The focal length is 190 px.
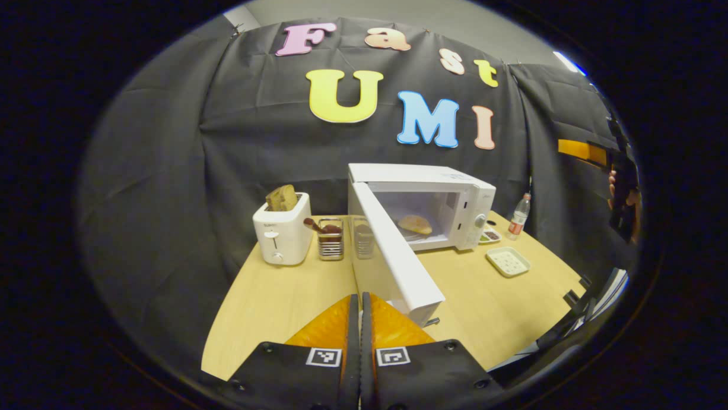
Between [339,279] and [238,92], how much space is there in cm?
91.9

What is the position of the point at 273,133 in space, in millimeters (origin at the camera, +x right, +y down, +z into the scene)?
(-365, -336, 662)

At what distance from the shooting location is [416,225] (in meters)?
0.634

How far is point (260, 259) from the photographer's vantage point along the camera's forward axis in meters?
0.490

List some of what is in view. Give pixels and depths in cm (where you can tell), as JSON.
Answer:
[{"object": "microwave door", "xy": [395, 255]}, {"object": "food", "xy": [415, 223], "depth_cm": 64.0}]

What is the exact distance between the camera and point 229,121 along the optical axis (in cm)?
57.5

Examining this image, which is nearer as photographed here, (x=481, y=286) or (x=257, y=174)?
(x=481, y=286)

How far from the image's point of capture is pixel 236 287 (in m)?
0.362

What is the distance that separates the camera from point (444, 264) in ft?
1.709

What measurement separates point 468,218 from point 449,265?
0.179m

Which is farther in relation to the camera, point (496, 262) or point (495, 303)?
point (496, 262)

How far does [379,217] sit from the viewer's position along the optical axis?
25.9 cm

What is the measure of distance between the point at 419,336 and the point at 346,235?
58.5cm

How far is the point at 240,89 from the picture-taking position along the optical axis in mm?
542

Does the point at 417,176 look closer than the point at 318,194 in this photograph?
Yes

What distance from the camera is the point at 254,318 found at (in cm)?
28.7

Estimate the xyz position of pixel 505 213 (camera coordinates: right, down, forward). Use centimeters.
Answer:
(95.8, 5.4, 102.4)

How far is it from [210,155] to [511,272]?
4.108ft
